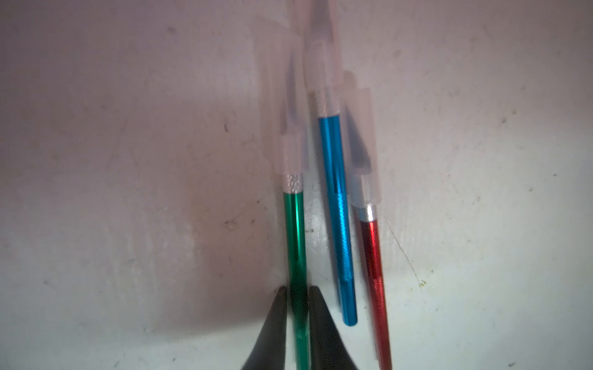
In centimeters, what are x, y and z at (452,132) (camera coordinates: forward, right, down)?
(9.0, 6.8, -2.0)

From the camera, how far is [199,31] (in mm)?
64

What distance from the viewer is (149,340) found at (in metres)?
0.09

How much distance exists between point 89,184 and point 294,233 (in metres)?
0.07

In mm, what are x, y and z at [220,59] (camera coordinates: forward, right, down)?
(67, -25, -37)

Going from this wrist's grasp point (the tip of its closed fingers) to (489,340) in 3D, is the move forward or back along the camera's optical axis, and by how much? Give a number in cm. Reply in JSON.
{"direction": "forward", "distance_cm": 4.1}

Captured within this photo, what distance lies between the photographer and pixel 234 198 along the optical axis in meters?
0.08

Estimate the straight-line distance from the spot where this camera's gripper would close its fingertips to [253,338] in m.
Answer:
0.03

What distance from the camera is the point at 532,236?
11.8 cm

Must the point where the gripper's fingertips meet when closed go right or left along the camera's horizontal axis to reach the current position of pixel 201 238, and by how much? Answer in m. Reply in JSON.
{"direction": "left", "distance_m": 0.038}

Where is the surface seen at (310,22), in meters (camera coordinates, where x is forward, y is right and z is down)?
(0.069, 0.005, -0.050)

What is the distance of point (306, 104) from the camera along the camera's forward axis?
0.07 meters

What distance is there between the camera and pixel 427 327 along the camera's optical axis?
0.12m

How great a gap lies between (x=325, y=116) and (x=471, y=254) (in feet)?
0.36

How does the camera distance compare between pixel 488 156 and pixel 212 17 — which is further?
pixel 488 156

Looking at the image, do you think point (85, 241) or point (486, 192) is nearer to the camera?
point (85, 241)

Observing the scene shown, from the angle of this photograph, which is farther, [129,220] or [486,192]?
[486,192]

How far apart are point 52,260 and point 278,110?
94 mm

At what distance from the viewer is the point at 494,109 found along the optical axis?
0.09 metres

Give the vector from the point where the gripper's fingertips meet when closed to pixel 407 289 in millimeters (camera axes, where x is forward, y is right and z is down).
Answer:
(15, 59, 3)

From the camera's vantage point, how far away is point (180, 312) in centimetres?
8.8

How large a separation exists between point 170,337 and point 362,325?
93 mm

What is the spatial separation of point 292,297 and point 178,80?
91 millimetres

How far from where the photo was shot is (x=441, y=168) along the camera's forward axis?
94 millimetres

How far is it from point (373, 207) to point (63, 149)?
10.8cm
